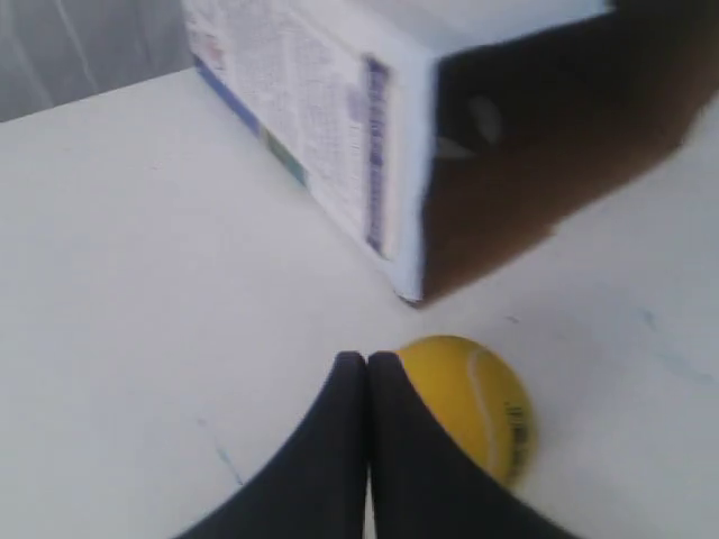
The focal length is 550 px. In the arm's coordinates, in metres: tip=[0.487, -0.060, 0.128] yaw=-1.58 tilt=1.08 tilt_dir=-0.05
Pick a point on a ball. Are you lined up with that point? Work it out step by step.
Ball: at (472, 408)
Spot straight below the gripper: (339, 529)
Error right in the picture ≈ 0.040 m
Error up in the picture ≈ 0.023 m
Picture right, in the arm's axes = (cos(yaw), sin(yaw)) = (cos(-1.58), sin(-1.58)) = (-0.009, -1.000)
Picture up, in the arm's axes = (-sin(yaw), cos(yaw)) = (1.000, -0.009)
Move = error right × picture right + error up × picture up = 0.040 × (-0.009, -1.000) + 0.023 × (1.000, -0.009) = (0.023, -0.040) m
New position = tip + move = (0.487, -0.060) + (0.023, -0.040) = (0.510, -0.100) m
Distance to move = √(0.023² + (-0.040)²) = 0.046 m
Lined up (within 0.02 m)? 0.046 ≥ 0.02, so no
